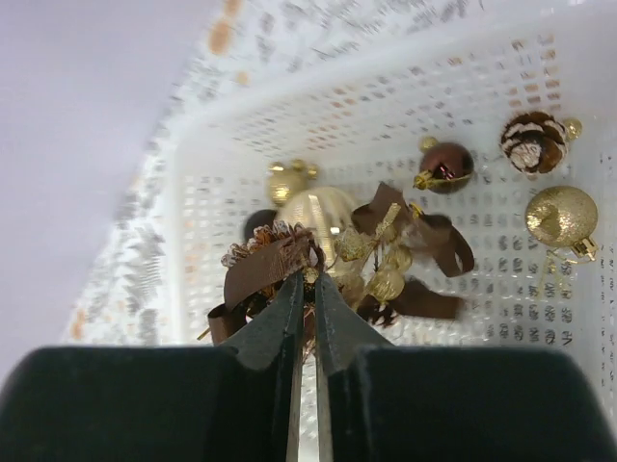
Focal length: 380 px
<question>gripper aperture needed for the frosted pinecone at column 532, row 141? [millimeters]</question>
<answer>40</answer>
<question>what is distance of the basket at column 386, row 106 to the camera
[millimeters]</question>
<answer>256</answer>
<question>Need the farther of the large pale gold bauble at column 318, row 212 and the glittery gold bauble at column 561, row 214 from the camera.</question>
<answer>large pale gold bauble</answer>
<question>Compare the depth of the dark brown bauble at column 445, row 164 and the brown ribbon ornament at column 275, row 265. Which is farther?</question>
<answer>dark brown bauble</answer>
